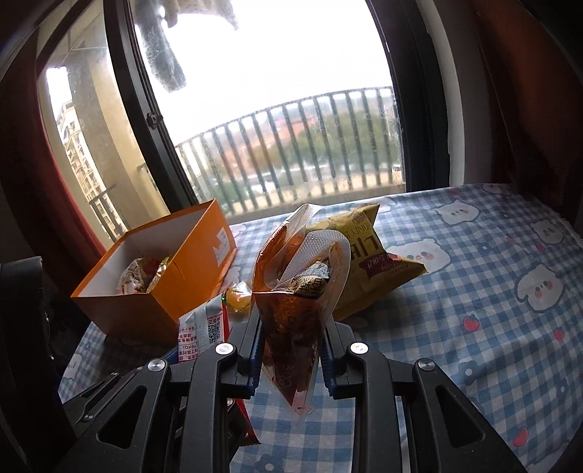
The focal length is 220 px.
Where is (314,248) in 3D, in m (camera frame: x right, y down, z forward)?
(0.011, 0.000, 0.107)

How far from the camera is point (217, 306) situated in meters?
0.17

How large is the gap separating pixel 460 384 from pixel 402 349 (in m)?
0.08

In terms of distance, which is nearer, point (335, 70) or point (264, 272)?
point (264, 272)

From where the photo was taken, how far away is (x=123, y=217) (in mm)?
2165

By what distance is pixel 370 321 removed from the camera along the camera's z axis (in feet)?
0.80

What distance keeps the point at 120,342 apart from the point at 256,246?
346 millimetres

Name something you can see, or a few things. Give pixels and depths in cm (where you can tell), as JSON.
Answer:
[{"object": "blue checked tablecloth", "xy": [473, 309], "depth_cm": 19.9}, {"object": "yellow chip bag", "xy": [368, 262], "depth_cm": 24.0}, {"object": "clear orange spicy snack pouch", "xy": [292, 291]}, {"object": "small yellow pack", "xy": [238, 300], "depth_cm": 31.2}]

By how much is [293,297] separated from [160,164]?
28.15 inches

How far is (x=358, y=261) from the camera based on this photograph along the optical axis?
244mm

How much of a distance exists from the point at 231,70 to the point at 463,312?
749 mm

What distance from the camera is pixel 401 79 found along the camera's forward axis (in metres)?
0.41

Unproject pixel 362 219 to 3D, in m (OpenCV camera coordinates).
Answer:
(0.088, -0.037, 0.264)

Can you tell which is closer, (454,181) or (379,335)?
(379,335)

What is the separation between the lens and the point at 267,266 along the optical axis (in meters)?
0.12

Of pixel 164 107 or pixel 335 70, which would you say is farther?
pixel 164 107

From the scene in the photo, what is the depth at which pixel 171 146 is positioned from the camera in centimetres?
61.6

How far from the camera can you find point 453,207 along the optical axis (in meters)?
0.36
